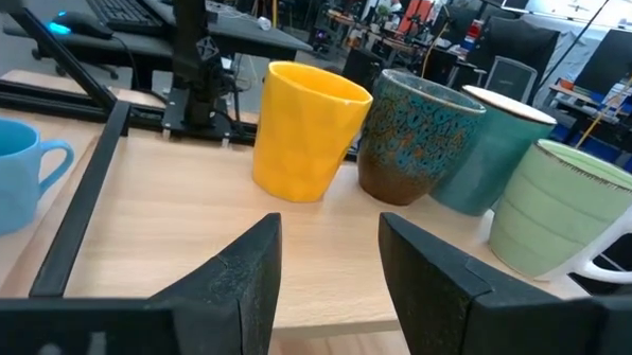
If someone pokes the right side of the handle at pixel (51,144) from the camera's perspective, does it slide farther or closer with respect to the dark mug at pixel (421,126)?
farther

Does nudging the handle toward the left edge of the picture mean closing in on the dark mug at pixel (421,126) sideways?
no

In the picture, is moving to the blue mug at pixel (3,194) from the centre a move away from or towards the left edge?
towards

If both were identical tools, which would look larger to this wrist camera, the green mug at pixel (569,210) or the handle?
the green mug

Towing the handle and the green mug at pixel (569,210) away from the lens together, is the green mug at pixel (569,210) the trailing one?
yes

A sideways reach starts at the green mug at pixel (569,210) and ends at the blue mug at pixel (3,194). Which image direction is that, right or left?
left

